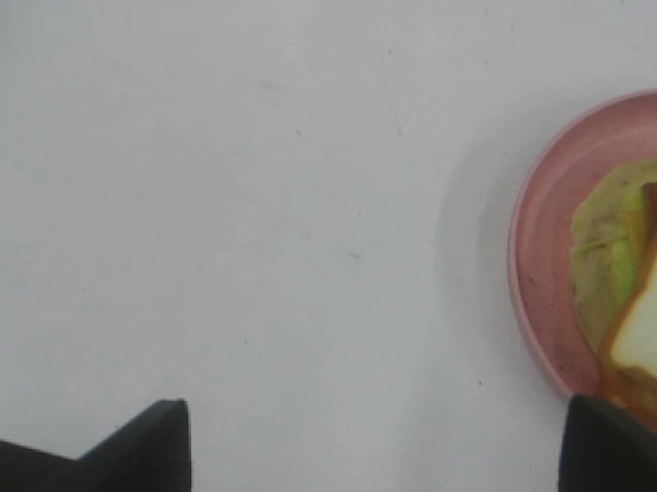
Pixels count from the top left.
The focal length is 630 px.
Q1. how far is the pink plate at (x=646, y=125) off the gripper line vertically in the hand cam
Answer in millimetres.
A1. Up 24 mm

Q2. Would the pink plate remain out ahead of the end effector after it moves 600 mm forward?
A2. No

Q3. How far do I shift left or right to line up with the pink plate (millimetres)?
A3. Right 160 mm

